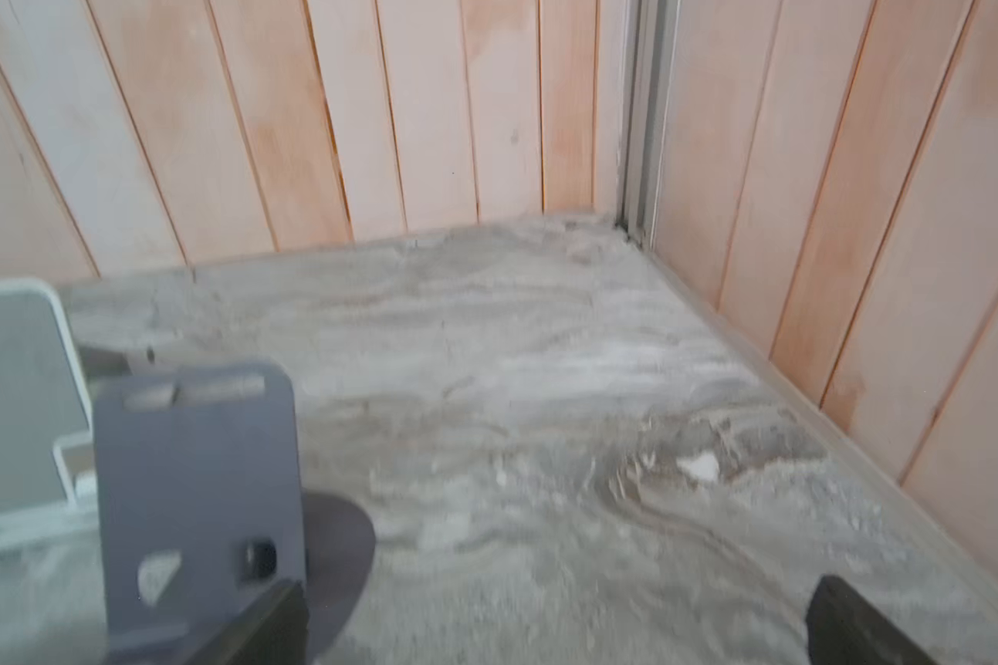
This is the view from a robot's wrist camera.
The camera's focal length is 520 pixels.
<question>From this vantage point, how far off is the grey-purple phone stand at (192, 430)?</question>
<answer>approximately 17 cm</answer>
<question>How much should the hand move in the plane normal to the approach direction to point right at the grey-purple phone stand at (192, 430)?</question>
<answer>left 12 cm, down 2 cm</answer>
